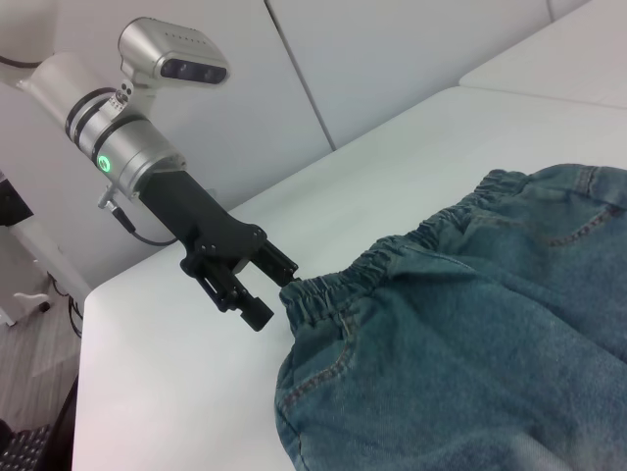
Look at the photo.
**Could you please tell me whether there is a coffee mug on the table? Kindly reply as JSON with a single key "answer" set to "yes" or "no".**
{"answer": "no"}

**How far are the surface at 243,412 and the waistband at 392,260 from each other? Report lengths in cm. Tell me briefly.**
Roughly 16.2cm in a straight line.

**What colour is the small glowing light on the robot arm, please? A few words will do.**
Bright green

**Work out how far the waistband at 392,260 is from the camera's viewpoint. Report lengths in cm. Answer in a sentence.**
The camera is 47.0cm from the waistband at 392,260.

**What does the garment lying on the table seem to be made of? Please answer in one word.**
Denim

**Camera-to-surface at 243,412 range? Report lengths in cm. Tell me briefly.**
About 43.7cm from the camera.

